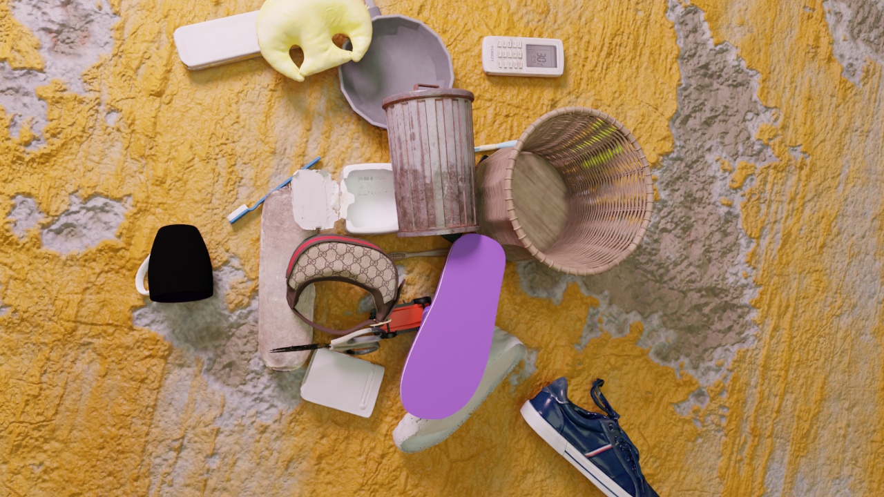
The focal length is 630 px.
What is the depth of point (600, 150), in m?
1.03
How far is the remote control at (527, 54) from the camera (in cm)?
103.0
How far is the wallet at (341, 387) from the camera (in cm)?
96.0
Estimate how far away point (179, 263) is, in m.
0.86
